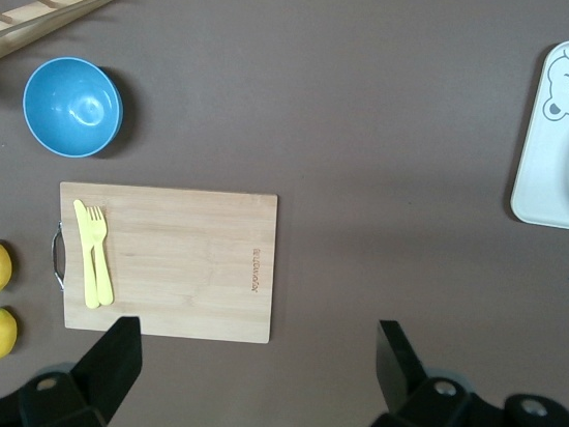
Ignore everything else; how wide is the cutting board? 323 millimeters
